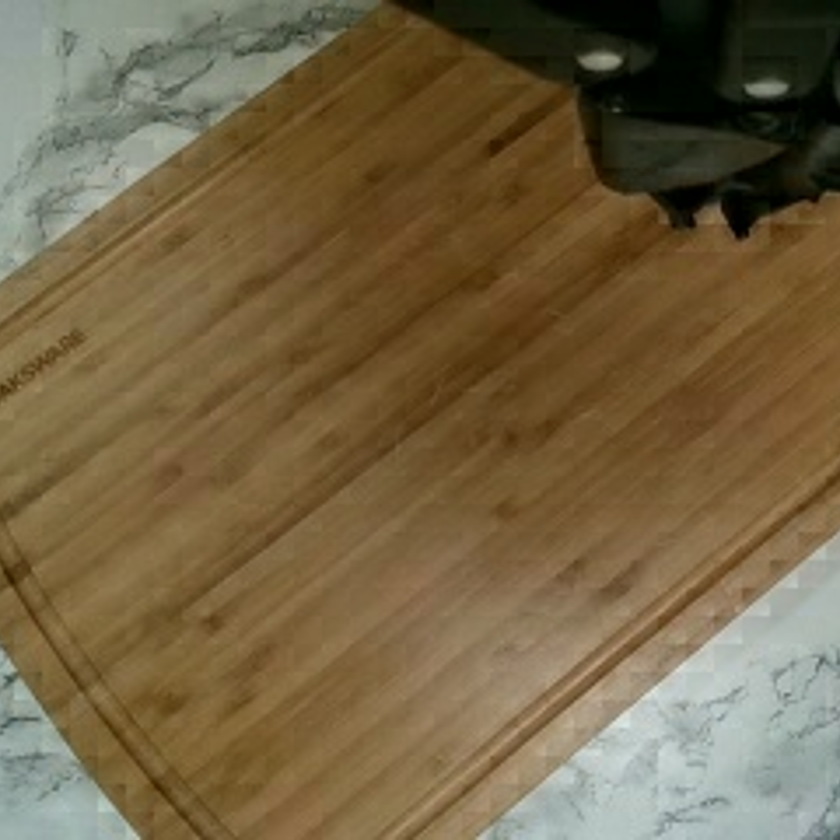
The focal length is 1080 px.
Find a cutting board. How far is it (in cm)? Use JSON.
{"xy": [463, 474], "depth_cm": 43.0}
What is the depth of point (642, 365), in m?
0.438
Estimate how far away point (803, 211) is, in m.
0.448
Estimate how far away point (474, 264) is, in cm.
44.8
